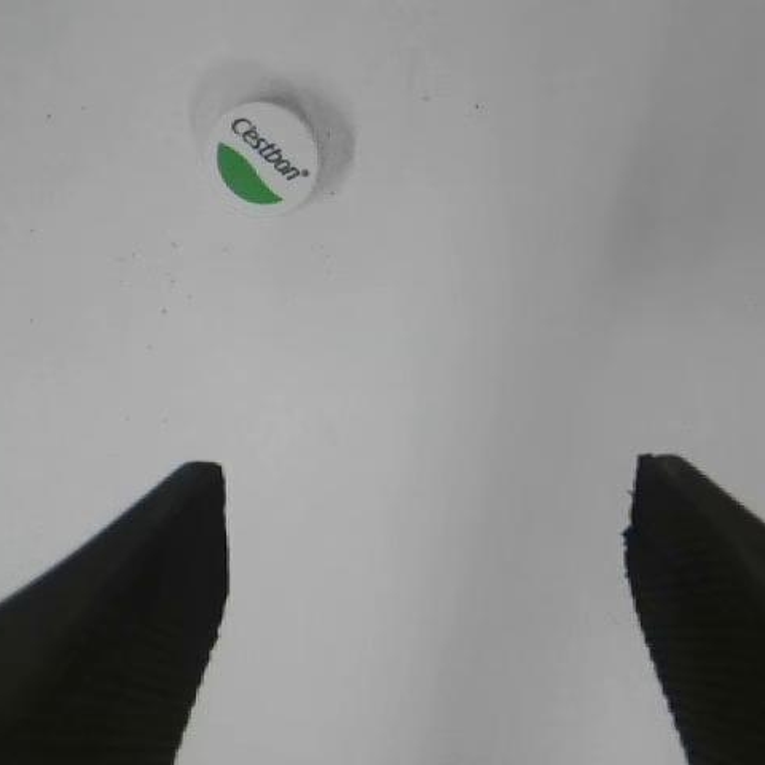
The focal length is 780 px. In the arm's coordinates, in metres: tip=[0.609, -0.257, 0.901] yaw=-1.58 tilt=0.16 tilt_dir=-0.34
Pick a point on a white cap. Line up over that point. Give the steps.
White cap: at (263, 160)
Going straight down, the gripper lands at: (406, 331)
Gap right in the image ≈ -0.037 m
Gap up in the image ≈ 0.051 m
Image right, in the arm's axes = (cos(yaw), sin(yaw)) = (cos(-1.58), sin(-1.58)) = (-0.009, -1.000)
Image up, in the arm's axes = (-sin(yaw), cos(yaw)) = (1.000, -0.009)
Move = gap right × image right + gap up × image up = -0.037 × (-0.009, -1.000) + 0.051 × (1.000, -0.009) = (0.051, 0.037) m
New position = tip + move = (0.609, -0.257) + (0.051, 0.037) = (0.660, -0.220) m
Length of the move = √(0.051² + 0.037²) = 0.063 m
Lined up already (within 0.02 m)? 0.063 ≥ 0.02, so no
